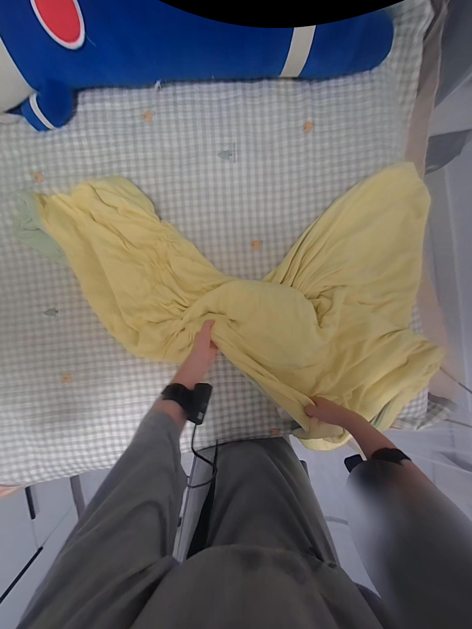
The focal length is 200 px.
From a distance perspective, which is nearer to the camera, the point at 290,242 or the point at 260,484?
the point at 260,484

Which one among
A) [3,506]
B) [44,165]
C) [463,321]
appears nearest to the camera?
[44,165]

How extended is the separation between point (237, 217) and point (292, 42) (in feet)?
1.278

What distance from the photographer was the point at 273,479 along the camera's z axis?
1.710 feet

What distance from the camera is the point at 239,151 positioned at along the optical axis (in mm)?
591

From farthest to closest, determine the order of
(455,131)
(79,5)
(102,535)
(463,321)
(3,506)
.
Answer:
1. (463,321)
2. (455,131)
3. (3,506)
4. (79,5)
5. (102,535)

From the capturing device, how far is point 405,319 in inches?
23.12

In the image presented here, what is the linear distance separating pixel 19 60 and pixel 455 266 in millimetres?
1731

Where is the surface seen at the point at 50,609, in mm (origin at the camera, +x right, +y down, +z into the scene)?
(-133, 212, 143)

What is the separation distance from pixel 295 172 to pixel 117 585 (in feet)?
2.701

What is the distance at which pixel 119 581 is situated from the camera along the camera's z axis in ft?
0.540

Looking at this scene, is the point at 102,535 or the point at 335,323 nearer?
the point at 102,535

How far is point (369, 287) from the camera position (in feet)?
1.910

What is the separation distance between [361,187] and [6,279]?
1.110m

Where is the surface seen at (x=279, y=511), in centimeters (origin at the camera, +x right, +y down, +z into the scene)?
(10.0, 44.7, 45.3)

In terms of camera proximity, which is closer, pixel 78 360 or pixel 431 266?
pixel 78 360

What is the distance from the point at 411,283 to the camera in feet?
1.862

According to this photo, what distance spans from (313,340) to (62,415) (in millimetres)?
784

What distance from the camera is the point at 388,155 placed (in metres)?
0.569

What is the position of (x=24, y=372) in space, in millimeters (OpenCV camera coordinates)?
(-659, 181, 622)

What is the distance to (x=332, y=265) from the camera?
56.6 centimetres

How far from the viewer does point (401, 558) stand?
0.331 meters

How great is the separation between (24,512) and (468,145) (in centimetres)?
241.0
